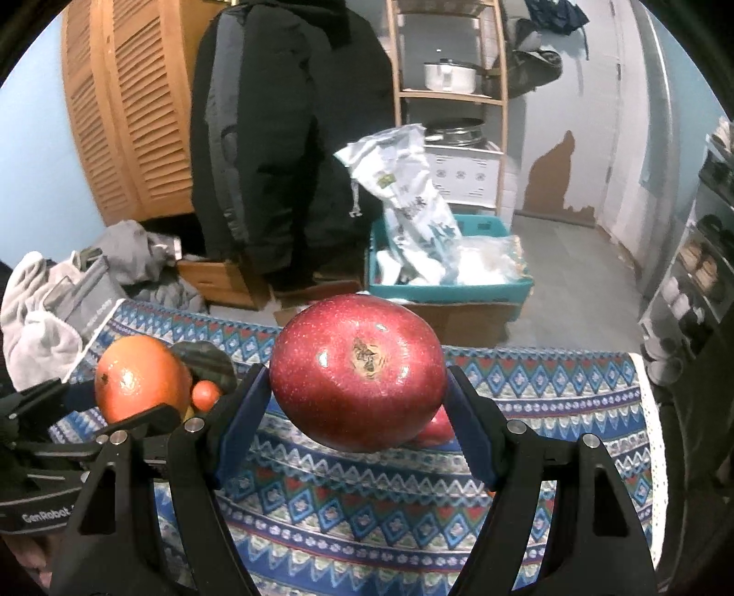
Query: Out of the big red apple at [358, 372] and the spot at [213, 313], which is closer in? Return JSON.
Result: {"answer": "big red apple at [358, 372]"}
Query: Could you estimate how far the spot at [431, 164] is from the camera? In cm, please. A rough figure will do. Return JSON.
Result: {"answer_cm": 66}
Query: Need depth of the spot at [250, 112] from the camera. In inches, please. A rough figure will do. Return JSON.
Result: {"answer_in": 18}
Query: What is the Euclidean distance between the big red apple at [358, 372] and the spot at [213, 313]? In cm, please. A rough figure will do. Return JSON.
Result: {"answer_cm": 109}
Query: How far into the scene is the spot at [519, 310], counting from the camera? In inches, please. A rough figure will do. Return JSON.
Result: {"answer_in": 22}
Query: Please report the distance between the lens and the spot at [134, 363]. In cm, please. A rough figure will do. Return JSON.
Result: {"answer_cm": 11}
